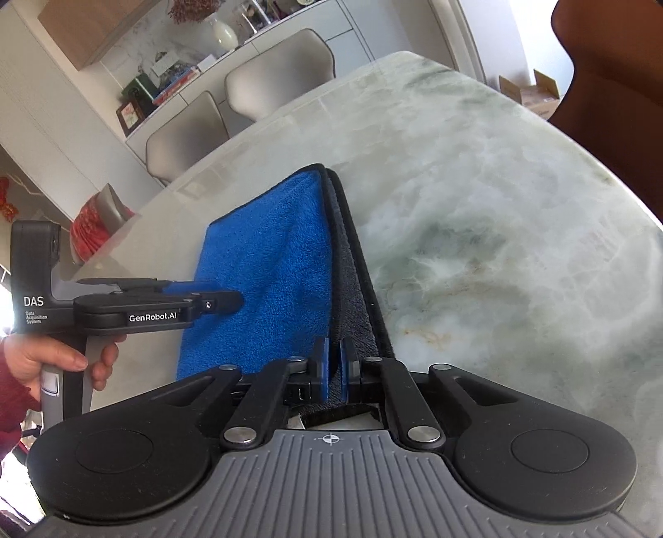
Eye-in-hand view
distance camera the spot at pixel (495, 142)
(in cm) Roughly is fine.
Its depth is about 25 centimeters.
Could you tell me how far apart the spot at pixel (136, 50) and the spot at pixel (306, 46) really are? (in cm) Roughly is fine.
Approximately 112 centimeters.
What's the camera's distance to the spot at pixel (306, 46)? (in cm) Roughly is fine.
Its depth is about 96 centimeters.
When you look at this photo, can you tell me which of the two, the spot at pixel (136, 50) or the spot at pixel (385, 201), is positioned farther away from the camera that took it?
The farther one is the spot at pixel (136, 50).
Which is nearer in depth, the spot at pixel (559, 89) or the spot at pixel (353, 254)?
Closer: the spot at pixel (353, 254)
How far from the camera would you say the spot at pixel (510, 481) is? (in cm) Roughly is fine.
Roughly 4 centimeters from the viewpoint.
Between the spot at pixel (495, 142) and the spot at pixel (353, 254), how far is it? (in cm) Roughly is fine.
Around 18 centimeters, point to point.
